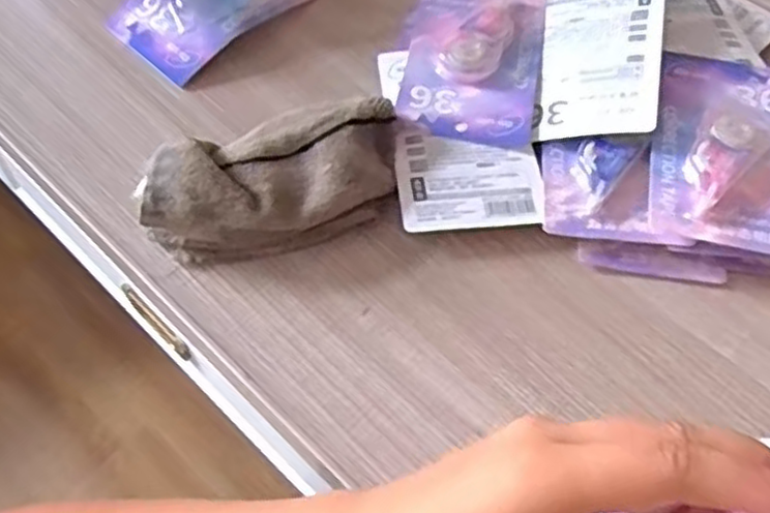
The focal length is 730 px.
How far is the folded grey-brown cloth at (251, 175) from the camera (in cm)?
46.1
